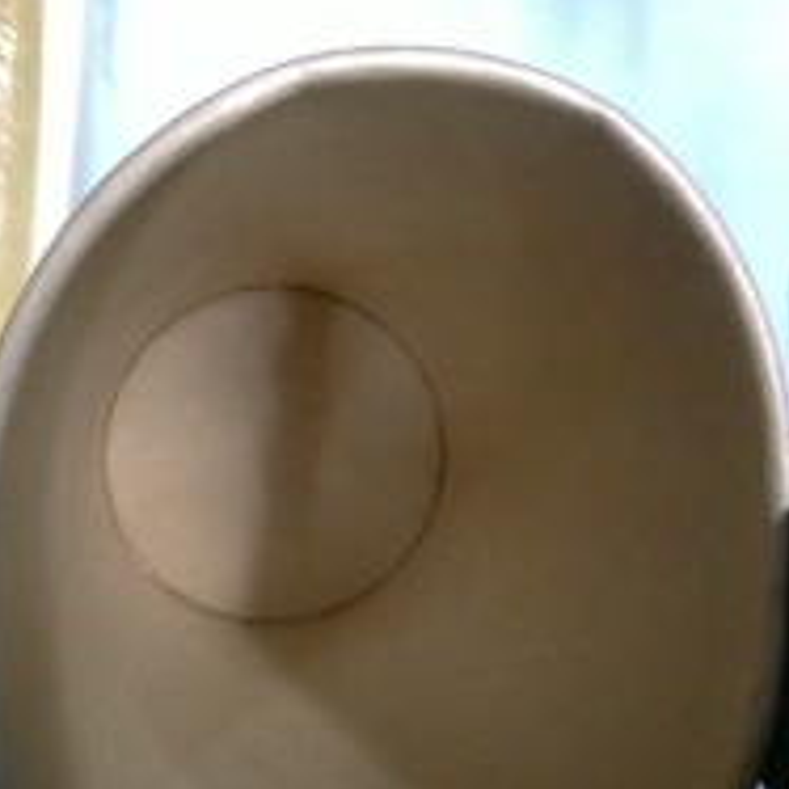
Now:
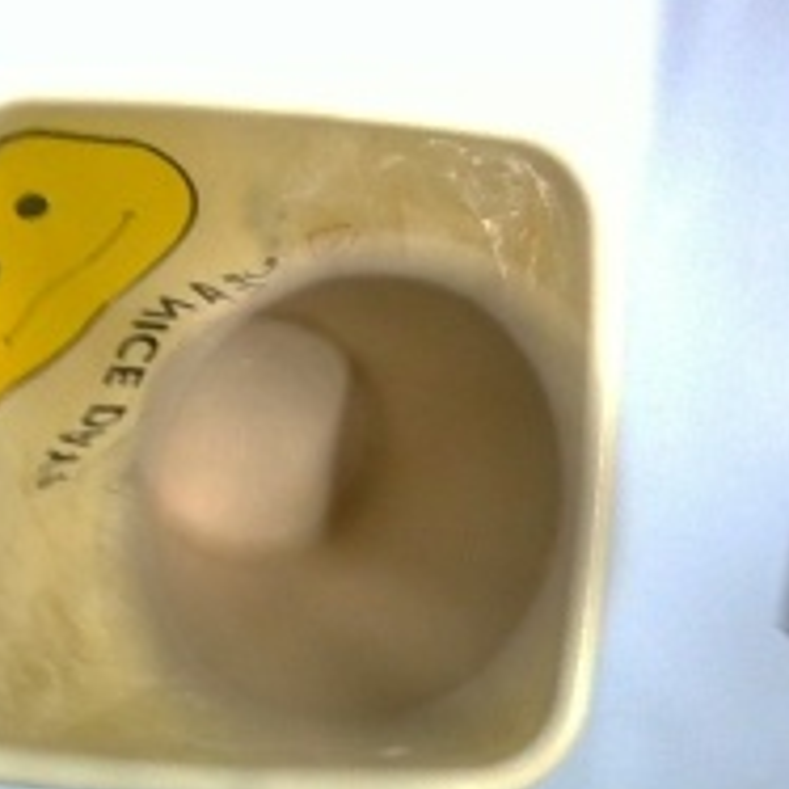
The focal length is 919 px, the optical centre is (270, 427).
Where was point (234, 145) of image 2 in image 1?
out of view
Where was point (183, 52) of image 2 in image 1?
out of view
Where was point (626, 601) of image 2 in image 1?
hidden
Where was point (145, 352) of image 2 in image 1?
out of view
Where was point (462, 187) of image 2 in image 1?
out of view
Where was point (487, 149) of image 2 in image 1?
out of view
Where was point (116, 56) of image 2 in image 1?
out of view
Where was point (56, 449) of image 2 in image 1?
out of view
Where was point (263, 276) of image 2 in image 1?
out of view
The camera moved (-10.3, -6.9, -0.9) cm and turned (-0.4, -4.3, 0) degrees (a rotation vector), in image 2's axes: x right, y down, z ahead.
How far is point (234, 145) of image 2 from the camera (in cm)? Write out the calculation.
In image 1: out of view, so can't triangulate
Depth by eye ~ 21.2 cm
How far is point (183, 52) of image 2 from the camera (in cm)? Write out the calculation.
In image 1: out of view, so can't triangulate
Depth by eye ~ 34.3 cm
